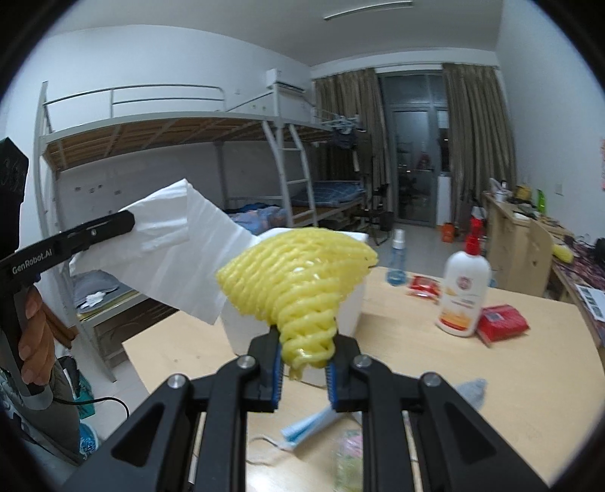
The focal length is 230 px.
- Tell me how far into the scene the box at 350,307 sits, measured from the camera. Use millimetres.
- About 324 mm
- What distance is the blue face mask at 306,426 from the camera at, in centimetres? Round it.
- About 19 cm
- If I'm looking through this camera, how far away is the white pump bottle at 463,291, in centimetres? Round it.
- About 29 cm
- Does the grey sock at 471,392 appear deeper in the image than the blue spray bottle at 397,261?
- No
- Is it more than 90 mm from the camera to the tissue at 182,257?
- Yes
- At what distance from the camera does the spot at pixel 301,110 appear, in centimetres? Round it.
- About 340 cm
